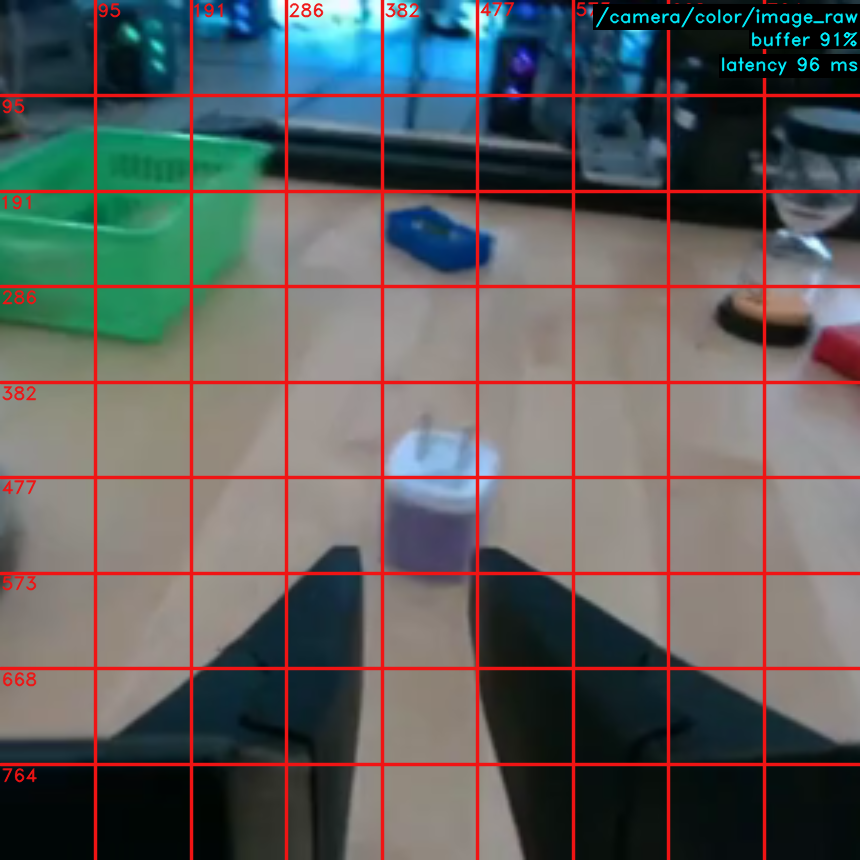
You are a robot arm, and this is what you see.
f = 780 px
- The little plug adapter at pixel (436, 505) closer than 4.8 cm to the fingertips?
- no
